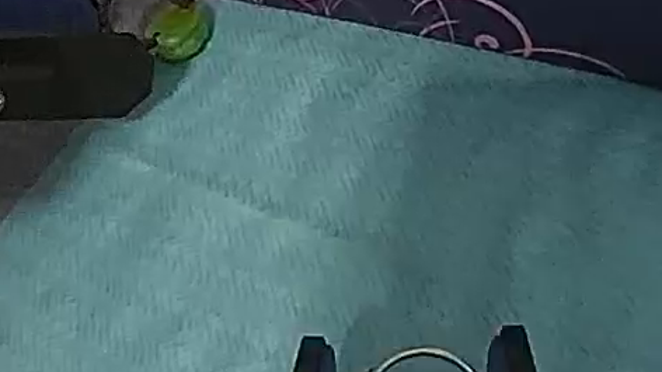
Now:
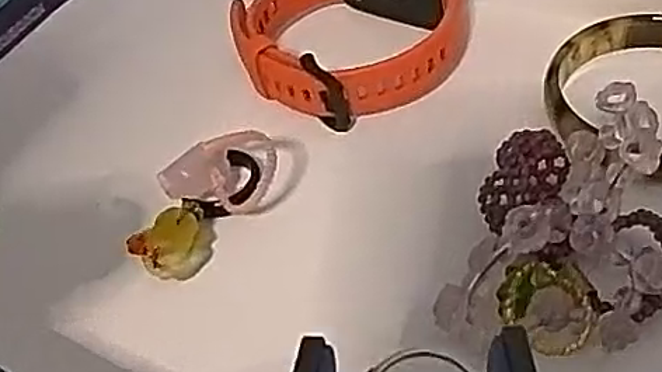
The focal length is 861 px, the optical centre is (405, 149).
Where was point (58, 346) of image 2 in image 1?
out of view
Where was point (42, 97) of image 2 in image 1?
out of view
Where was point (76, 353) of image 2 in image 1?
out of view
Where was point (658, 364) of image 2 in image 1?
out of view
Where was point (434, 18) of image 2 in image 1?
out of view
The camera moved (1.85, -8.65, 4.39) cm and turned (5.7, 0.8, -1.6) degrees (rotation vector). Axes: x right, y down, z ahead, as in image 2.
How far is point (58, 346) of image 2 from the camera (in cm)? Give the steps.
In image 1: out of view, so can't triangulate
Estimated depth ≈ 19.5 cm
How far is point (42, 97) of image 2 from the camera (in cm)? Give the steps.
In image 1: out of view, so can't triangulate
Estimated depth ≈ 26.1 cm
